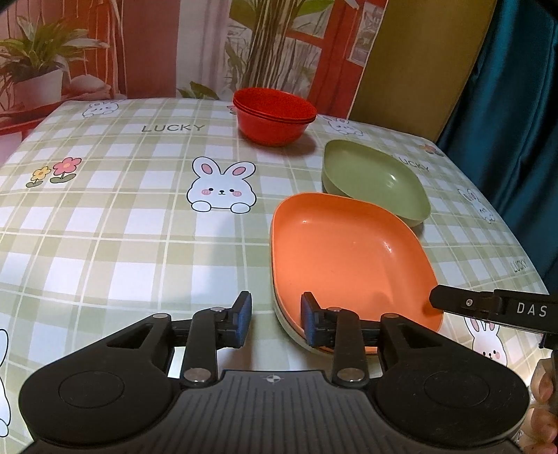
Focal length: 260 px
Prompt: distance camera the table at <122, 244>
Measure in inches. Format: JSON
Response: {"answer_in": 7.4}

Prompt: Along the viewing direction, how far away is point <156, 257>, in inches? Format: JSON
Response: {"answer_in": 7.4}

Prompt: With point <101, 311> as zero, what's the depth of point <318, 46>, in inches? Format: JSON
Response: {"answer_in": 10.2}

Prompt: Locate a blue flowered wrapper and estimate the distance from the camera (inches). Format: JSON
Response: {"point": null, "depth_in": null}

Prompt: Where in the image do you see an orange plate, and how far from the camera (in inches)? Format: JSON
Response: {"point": [348, 251], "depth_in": 8.6}

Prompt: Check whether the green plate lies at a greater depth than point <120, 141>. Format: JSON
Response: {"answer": true}

